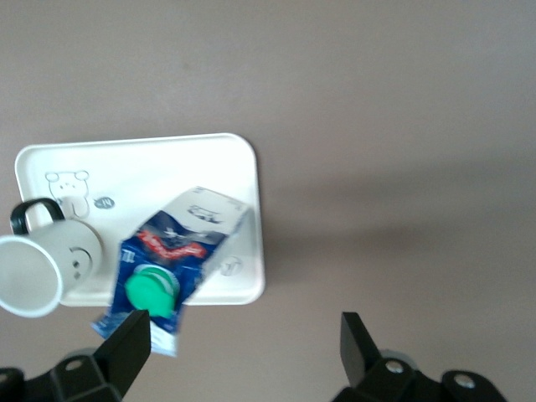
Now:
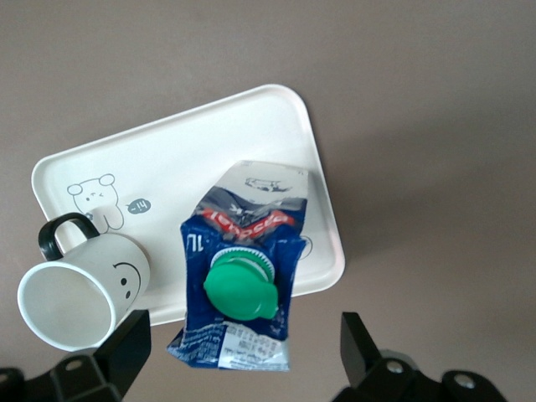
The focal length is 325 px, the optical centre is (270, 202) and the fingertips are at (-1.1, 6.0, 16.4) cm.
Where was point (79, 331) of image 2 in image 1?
[27, 298]
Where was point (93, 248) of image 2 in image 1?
[56, 231]
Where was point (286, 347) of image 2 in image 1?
[176, 340]
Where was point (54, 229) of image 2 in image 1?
[25, 209]
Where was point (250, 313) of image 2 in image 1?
[153, 312]
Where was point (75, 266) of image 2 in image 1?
[37, 245]
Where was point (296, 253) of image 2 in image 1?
[194, 278]
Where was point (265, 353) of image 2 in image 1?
[161, 341]
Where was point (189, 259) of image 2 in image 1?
[122, 267]
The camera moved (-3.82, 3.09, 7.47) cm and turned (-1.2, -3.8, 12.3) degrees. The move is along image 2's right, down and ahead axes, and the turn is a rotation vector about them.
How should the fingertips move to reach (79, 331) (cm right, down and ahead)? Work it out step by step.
Same point in image 1: (27, 298)
Lens distortion: small
Corrected for the turn = (27, 298) rotated by (1.2, 3.8, -12.3) degrees = (84, 331)
Shift in x = 84 − 79 = 5 px, too small to triangulate
Estimated depth ≈ 33.1 cm
Right of the camera ≈ -19.6 cm
Down from the camera ≈ 13.3 cm
Offset = (right, down, depth) − fingertips = (-19.6, 13.3, 33.1) − (-1.1, 6.0, 16.4) = (-18.5, 7.3, 16.7) cm
Would the fingertips close on that exact spot? no
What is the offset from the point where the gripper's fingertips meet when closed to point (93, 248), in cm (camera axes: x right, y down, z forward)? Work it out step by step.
Same point in image 1: (56, 231)
Lens distortion: small
Corrected for the turn = (56, 231) rotated by (1.2, 3.8, -12.3) degrees = (96, 264)
Shift in y = 264 − 248 = 16 px
Pixels from centre = 264 − 202 = 62 px
Depth = (focal length × move down − pixels from centre × move ahead) / shift = (325 × 3.09 − 62 × 7.47) / 16 = (1004.25 − 463.14) / 16 = 541.11 / 16 = 33.8 cm
Right of the camera = (x − centre x) × depth / focal length = (93 − 270) × 33.8 / 325 = -18.4 cm
Down from the camera = (y − centre y) × depth / focal length = (248 − 202) × 33.8 / 325 = 4.8 cm
Offset = (right, down, depth) − fingertips = (-18.4, 4.8, 33.8) − (-1.1, 6.0, 16.4) = (-17.3, -1.2, 17.4) cm
Would the fingertips close on that exact spot? no
